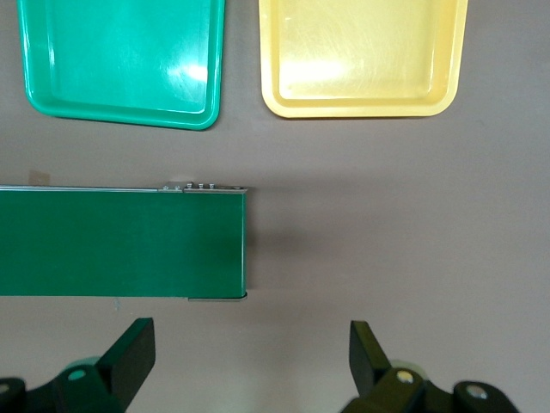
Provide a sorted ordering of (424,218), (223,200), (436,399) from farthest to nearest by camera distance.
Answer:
(424,218)
(223,200)
(436,399)

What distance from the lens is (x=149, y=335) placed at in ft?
0.47

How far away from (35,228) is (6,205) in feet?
0.14

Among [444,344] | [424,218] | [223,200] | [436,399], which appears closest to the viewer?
[436,399]

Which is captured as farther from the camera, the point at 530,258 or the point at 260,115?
the point at 530,258

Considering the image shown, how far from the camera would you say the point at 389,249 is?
0.53 metres

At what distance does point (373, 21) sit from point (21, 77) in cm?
48.6

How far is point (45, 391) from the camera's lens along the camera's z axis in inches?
4.06

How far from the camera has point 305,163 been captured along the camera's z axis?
1.620 feet

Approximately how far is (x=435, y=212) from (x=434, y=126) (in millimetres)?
132

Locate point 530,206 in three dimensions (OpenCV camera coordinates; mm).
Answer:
(402, -3, 522)

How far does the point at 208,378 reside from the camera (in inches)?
22.95

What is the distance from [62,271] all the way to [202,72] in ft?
1.09

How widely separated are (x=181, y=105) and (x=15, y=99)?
229 millimetres

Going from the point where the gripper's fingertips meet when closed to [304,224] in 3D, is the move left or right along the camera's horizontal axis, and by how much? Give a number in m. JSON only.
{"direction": "right", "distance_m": 0.053}

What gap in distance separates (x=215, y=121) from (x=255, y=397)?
0.48 meters

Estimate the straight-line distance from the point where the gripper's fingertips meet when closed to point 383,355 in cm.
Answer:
6.7

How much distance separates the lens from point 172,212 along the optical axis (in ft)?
1.42

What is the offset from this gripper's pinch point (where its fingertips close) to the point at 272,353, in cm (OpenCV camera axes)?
(0.3, 19.2, 41.0)

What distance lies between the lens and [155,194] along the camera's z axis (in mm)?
427

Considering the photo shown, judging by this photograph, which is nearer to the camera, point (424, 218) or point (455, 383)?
point (424, 218)

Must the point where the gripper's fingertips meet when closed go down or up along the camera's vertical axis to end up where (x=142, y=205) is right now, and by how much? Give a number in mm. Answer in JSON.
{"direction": "up", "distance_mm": 63}

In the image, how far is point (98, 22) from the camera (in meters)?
0.44

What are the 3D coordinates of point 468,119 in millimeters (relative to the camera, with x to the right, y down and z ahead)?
(282, -130, 485)

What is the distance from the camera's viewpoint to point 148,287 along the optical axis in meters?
0.46

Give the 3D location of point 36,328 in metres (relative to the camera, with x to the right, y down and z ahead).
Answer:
(-0.400, 0.200, 0.547)

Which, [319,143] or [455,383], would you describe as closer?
[319,143]
